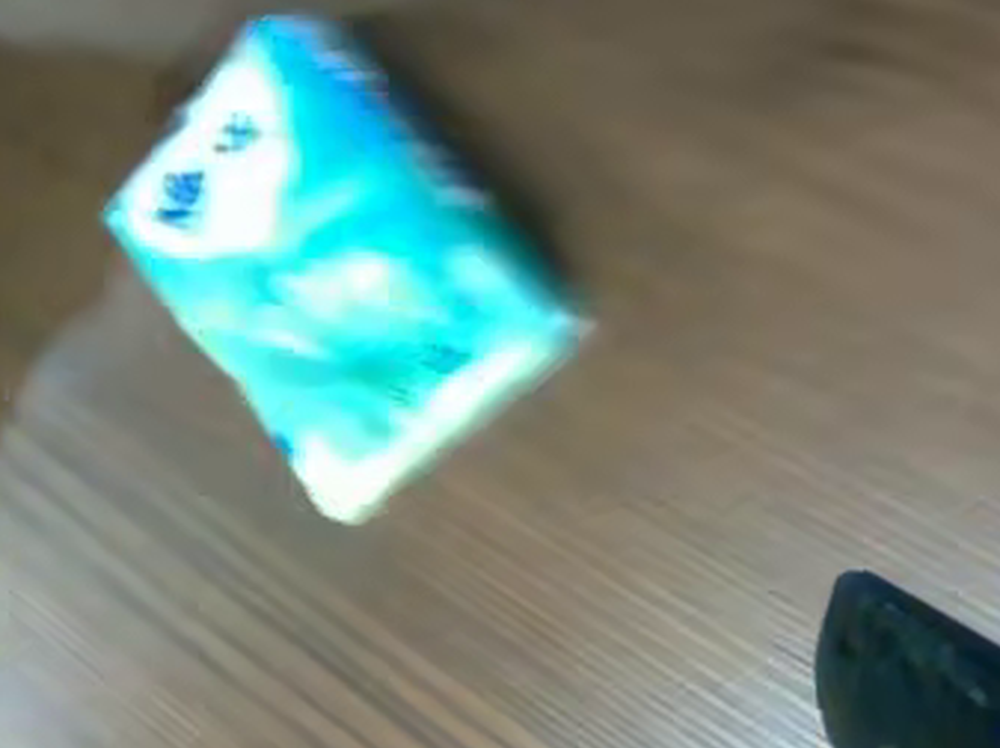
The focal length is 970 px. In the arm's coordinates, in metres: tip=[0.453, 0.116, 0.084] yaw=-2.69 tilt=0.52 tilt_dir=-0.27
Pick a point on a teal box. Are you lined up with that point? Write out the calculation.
Teal box: pixel (345, 304)
Going straight down, the gripper lands at: (578, 415)
Gap right in the image ≈ -0.036 m
Gap up in the image ≈ 0.021 m
Image right, in the arm's axes = (cos(yaw), sin(yaw)) = (cos(-2.69), sin(-2.69)) = (-0.900, -0.436)
Image up, in the arm's axes = (-sin(yaw), cos(yaw)) = (0.436, -0.900)
Move = gap right · image right + gap up · image up = -0.036 · (-0.900, -0.436) + 0.021 · (0.436, -0.900) = (0.042, -0.003) m
Target = tip + move = (0.453, 0.116) + (0.042, -0.003) = (0.495, 0.113) m
Distance to move = √(0.042² + (-0.003)²) = 0.042 m
Lined up (within 0.02 m)? 0.042 ≥ 0.02, so no
